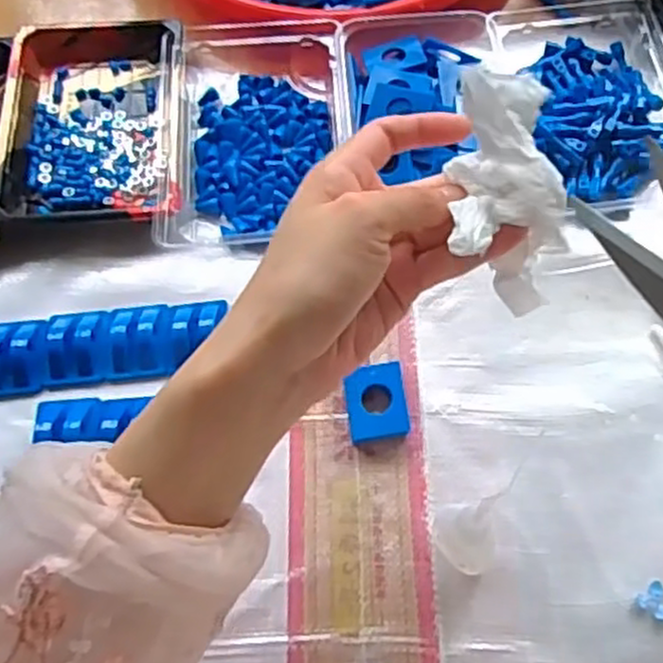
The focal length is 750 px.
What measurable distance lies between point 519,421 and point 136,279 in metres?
0.247

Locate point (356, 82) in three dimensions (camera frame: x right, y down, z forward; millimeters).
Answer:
(17, -166, 490)

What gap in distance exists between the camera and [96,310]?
1.568 feet

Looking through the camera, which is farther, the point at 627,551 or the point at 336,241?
the point at 627,551

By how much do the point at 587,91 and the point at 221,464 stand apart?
0.356m

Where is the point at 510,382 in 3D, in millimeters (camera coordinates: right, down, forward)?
(106, 29, 436)

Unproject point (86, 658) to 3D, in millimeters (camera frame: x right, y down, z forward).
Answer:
(-80, 108, 280)

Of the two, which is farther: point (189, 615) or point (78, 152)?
point (78, 152)

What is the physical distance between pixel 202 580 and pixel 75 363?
0.681ft

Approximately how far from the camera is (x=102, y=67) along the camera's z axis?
0.553 meters

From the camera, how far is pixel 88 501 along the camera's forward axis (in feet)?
0.928

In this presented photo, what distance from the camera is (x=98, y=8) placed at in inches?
22.70

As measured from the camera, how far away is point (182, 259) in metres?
0.486

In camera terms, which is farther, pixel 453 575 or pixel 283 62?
pixel 283 62

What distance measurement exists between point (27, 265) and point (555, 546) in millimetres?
360

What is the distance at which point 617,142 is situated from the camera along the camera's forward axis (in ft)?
1.542

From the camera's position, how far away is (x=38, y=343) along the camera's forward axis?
0.462 m

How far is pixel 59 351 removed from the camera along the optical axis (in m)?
0.459

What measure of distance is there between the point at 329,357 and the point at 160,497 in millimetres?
79

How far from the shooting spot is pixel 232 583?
0.999 feet

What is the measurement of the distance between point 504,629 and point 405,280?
0.189 meters

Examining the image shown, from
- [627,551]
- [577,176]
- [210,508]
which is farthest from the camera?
[577,176]

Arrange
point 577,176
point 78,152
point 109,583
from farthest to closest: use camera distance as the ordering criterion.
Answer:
1. point 78,152
2. point 577,176
3. point 109,583
